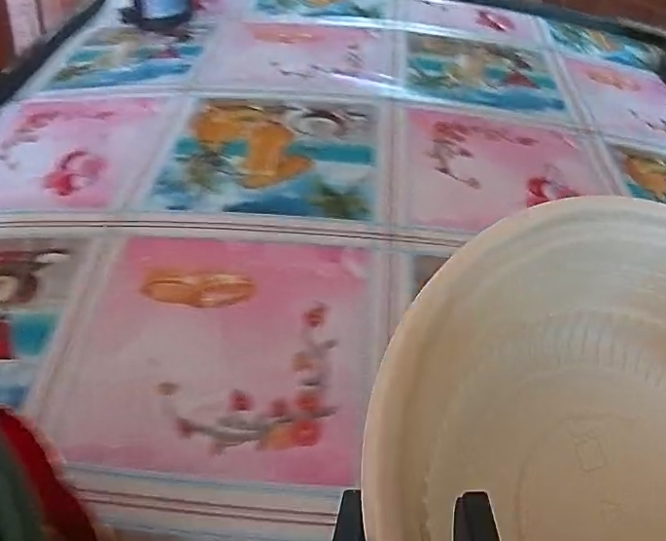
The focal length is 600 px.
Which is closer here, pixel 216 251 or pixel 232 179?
pixel 216 251

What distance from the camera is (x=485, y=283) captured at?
135mm

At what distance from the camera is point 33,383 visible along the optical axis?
0.233 metres

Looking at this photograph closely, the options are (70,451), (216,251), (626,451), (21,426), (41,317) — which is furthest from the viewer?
(216,251)

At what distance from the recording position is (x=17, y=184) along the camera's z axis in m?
0.333

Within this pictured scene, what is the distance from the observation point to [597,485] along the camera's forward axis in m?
0.139

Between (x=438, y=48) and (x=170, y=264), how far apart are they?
1.047 ft

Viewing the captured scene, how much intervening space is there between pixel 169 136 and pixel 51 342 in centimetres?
16.5

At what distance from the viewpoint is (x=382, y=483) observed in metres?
0.101

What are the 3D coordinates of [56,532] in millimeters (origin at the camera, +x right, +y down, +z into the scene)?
(-74, 64, 133)

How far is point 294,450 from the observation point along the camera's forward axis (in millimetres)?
216

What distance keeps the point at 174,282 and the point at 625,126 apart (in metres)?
0.353

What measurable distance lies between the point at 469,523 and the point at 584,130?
379mm

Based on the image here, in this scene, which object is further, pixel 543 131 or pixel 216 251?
pixel 543 131

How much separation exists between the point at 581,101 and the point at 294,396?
351 mm

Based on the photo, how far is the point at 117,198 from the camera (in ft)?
1.052

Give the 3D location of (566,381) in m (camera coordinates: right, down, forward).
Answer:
(0.062, 0.029, 0.148)

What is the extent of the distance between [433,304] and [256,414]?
0.124 meters

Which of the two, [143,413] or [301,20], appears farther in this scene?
[301,20]

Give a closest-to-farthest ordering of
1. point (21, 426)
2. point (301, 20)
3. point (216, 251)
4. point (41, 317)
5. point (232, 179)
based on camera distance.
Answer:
point (21, 426) < point (41, 317) < point (216, 251) < point (232, 179) < point (301, 20)

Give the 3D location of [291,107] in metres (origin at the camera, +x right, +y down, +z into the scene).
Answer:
(-0.030, -0.110, 0.394)

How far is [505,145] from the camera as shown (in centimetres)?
37.6

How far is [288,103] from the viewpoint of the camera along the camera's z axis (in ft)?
1.305
